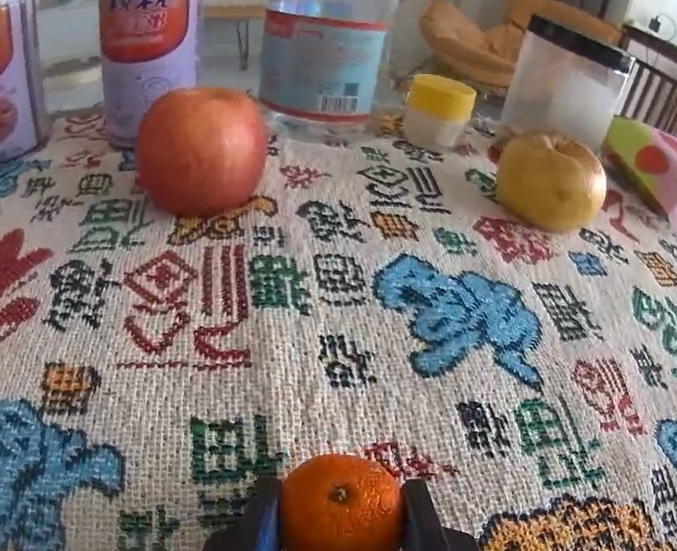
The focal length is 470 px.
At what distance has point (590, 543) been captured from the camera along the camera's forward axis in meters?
0.116

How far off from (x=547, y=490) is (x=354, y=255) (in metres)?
0.124

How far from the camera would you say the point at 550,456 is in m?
0.141

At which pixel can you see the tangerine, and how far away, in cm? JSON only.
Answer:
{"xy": [341, 516], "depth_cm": 9.5}

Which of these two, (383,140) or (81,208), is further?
(383,140)

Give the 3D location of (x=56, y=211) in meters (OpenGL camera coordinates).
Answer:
(-0.144, 0.040, -0.213)

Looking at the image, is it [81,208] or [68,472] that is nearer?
[68,472]

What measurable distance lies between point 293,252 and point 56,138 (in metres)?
0.215

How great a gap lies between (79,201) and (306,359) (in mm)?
158

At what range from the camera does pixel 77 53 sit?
82.35 inches

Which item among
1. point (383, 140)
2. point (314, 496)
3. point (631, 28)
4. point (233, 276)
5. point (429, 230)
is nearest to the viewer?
point (314, 496)

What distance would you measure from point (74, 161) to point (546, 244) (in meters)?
0.281

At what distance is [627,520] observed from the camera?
0.123 metres

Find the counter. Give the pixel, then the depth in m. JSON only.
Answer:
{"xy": [267, 340], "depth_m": 0.163}

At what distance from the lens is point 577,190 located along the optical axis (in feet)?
0.778

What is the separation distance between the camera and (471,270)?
0.215m

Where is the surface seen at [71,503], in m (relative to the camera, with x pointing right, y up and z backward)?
(-0.077, -0.060, -0.106)

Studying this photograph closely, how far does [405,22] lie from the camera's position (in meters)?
2.396

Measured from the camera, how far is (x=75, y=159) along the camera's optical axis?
0.254 meters
